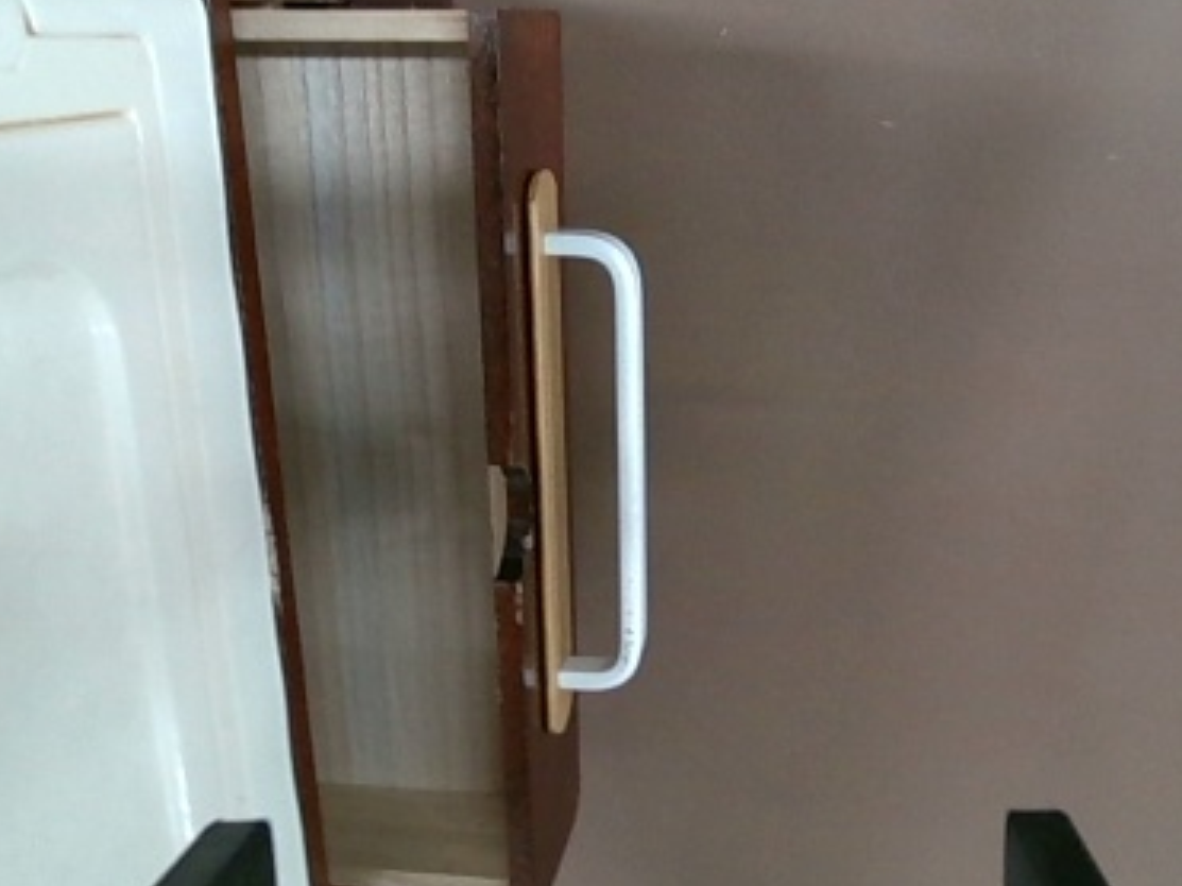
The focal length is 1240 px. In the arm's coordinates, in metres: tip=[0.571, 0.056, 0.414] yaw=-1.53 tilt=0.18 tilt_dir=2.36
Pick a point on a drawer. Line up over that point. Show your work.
Drawer: pixel (399, 460)
Spot straight below the gripper: (809, 236)
Error right in the image ≈ -0.137 m
Error up in the image ≈ -0.054 m
Image right, in the arm's axes = (cos(yaw), sin(yaw)) = (cos(-1.53), sin(-1.53)) = (0.041, -0.999)
Image up, in the arm's axes = (-sin(yaw), cos(yaw)) = (0.999, 0.041)
Move = error right × image right + error up × image up = -0.137 × (0.041, -0.999) + (-0.054) × (0.999, 0.041) = (-0.060, 0.135) m
Target = tip + move = (0.571, 0.056) + (-0.060, 0.135) = (0.511, 0.191) m
Length of the move = √((-0.060)² + 0.135²) = 0.148 m
Lined up before the move (within 0.02 m)? 0.148 ≥ 0.02, so no
